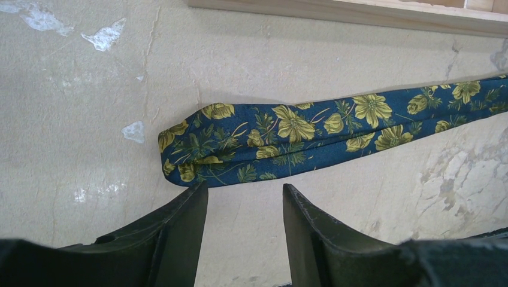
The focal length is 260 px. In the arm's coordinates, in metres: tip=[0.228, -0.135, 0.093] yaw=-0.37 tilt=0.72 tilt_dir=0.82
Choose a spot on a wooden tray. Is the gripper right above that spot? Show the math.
Wooden tray: pixel (473, 17)
Spot straight below the gripper: (223, 161)
Error right in the image ≈ 0.214 m
Error up in the image ≈ 0.121 m
Image right, in the arm's axes = (cos(yaw), sin(yaw)) = (cos(-0.37), sin(-0.37)) = (0.932, -0.362)
Image up, in the arm's axes = (-sin(yaw), cos(yaw)) = (0.362, 0.932)
Move = error right · image right + error up · image up = 0.214 · (0.932, -0.362) + 0.121 · (0.362, 0.932) = (0.243, 0.035) m
Goal = tip + move = (0.228, -0.135) + (0.243, 0.035) = (0.471, -0.100) m
Distance to move = √(0.243² + 0.035²) = 0.246 m
Lined up (within 0.02 m)? 0.246 ≥ 0.02, so no
